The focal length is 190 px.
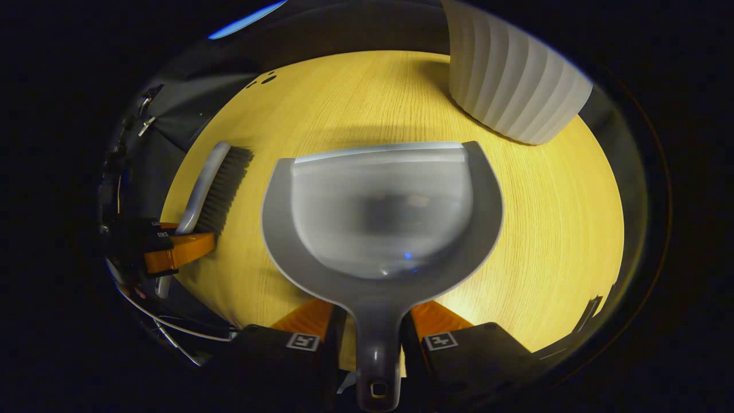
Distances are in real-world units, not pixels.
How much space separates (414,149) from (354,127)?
0.10 metres

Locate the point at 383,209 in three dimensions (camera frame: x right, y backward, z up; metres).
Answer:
(0.014, -0.160, 0.002)

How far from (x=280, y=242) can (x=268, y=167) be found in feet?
0.48

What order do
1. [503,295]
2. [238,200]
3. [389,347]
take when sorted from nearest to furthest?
1. [389,347]
2. [503,295]
3. [238,200]

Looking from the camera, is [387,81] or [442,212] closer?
[442,212]

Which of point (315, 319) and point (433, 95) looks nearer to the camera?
point (315, 319)

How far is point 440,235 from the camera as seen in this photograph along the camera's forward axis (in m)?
0.14

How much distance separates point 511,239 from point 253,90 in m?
0.71

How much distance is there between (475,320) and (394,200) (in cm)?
15.8

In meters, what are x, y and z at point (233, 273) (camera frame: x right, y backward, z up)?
(-0.175, -0.177, -0.093)

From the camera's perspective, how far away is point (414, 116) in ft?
0.70

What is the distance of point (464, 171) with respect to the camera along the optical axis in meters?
0.15

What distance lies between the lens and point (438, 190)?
15.4 cm

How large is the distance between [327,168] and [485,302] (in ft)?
0.71

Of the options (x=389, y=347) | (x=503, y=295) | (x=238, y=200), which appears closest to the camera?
(x=389, y=347)

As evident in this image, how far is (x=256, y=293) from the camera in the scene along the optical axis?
0.17 meters

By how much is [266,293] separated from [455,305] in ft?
0.65

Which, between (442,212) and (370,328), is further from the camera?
(442,212)

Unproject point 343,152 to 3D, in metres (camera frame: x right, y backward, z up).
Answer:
(-0.024, -0.167, 0.063)

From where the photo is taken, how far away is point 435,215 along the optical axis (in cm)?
15.0

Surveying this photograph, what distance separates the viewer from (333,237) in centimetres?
15.8

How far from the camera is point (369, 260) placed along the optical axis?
5.78 inches

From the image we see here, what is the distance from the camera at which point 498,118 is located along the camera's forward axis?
0.16m
